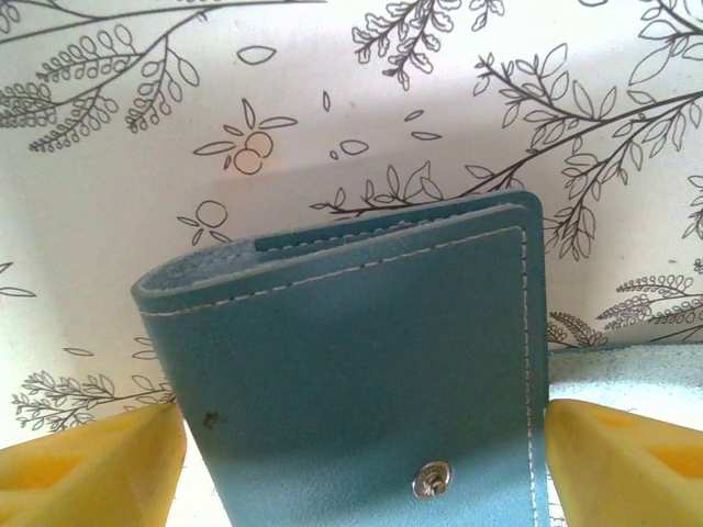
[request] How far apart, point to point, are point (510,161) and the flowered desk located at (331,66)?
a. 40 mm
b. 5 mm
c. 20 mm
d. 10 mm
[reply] a
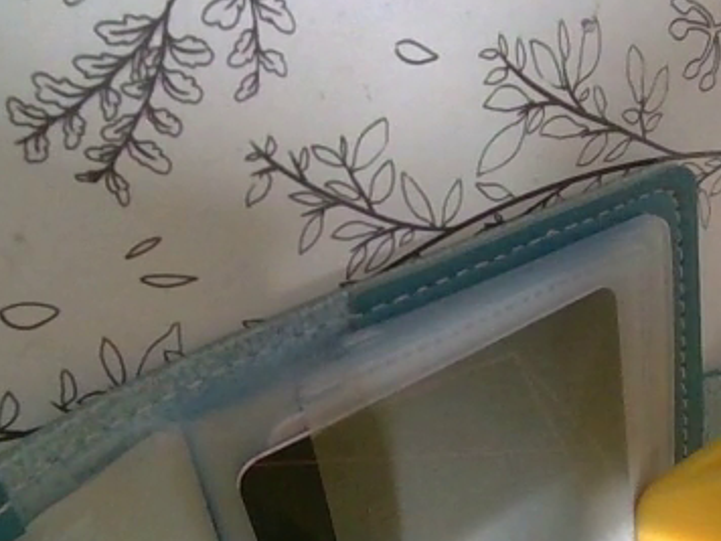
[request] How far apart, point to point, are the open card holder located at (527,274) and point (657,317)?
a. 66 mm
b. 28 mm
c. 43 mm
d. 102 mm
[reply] b
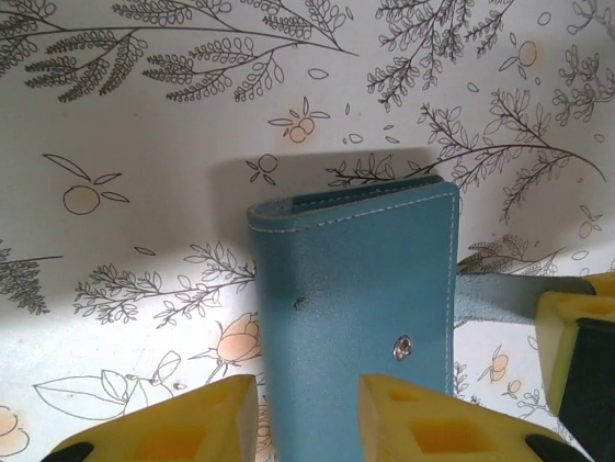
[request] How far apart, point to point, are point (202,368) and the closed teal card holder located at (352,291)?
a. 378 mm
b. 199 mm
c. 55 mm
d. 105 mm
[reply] c
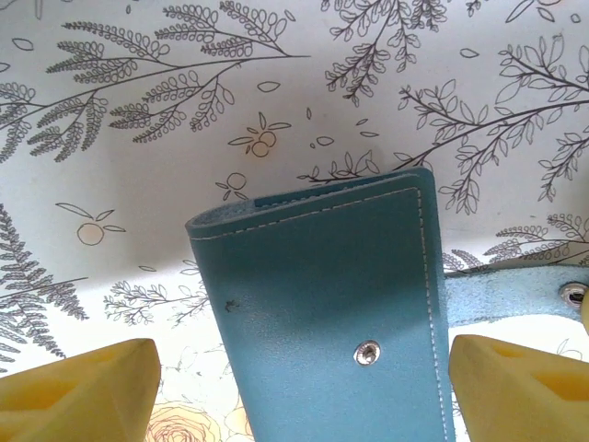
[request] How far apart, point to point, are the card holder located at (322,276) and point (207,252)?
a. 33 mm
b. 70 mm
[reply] a
